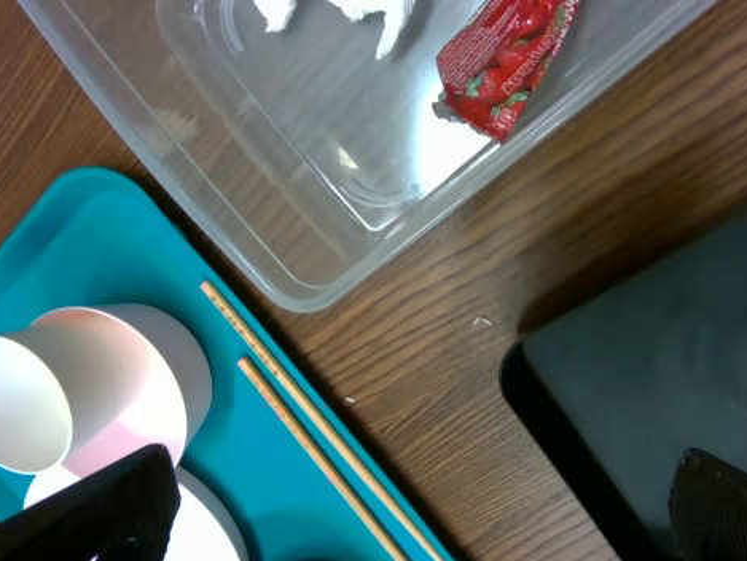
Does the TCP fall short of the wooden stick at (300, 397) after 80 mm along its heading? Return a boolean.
True
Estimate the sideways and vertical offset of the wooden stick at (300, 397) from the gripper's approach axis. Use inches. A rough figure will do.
Left: 3 in, down: 5 in
